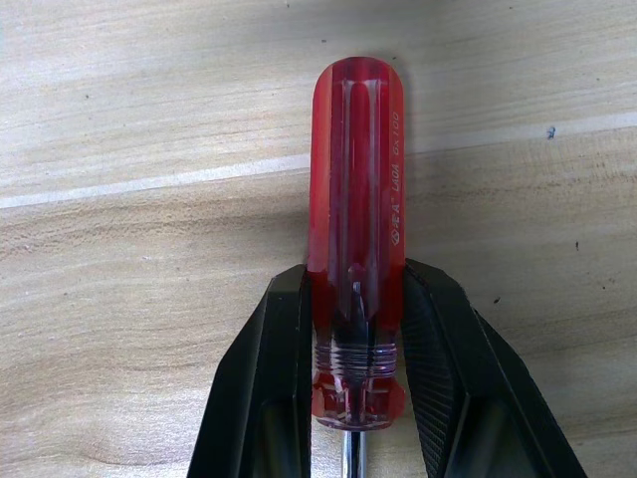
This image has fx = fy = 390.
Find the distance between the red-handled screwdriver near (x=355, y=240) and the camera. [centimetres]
The depth is 8.9 cm.
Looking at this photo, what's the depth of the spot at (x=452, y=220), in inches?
Maybe 4.2 in.
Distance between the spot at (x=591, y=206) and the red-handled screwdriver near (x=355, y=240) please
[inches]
~2.7 in
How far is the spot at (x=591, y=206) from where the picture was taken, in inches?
Looks like 4.1 in.
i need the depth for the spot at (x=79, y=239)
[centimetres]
Maybe 11.7 cm.
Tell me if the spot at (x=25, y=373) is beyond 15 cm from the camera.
no
